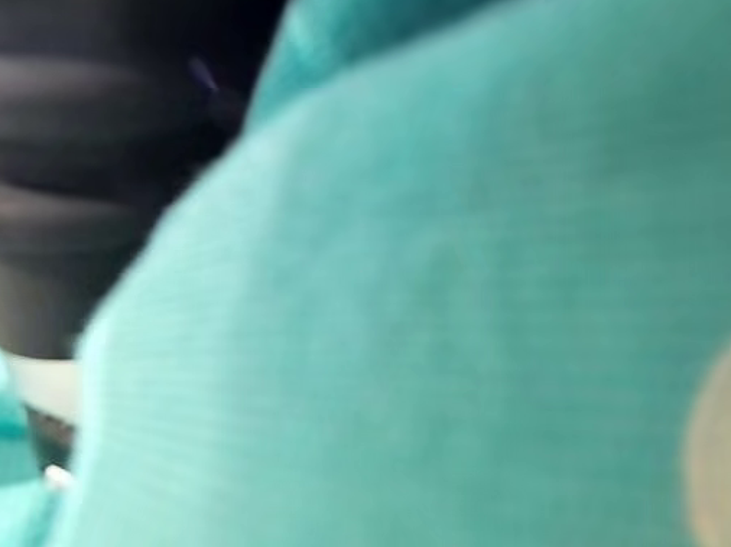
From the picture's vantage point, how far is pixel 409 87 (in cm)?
6.6

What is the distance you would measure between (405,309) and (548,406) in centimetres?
2.0

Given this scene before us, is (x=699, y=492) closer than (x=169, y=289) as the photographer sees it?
Yes

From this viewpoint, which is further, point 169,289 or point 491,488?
point 169,289

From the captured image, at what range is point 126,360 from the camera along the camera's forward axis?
0.07 m

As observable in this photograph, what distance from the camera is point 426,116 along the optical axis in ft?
0.21

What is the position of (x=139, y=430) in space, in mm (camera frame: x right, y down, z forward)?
(-35, 25, 70)

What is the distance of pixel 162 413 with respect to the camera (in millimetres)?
69

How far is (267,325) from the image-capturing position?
65mm

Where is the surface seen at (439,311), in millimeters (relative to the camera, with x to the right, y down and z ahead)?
(10, 5, 59)

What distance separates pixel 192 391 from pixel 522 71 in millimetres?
64

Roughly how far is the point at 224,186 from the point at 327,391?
3.7cm

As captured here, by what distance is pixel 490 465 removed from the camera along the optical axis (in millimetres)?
53

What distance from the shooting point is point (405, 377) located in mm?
58

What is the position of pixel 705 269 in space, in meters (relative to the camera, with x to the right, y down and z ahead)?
(0.036, 0.000, 0.051)

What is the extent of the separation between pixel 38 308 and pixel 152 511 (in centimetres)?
3.8

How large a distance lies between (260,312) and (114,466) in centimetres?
3.5

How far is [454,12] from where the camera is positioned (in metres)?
0.07

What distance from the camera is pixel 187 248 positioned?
7.3 centimetres

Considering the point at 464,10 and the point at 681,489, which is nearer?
the point at 681,489

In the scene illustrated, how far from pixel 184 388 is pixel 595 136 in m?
0.07
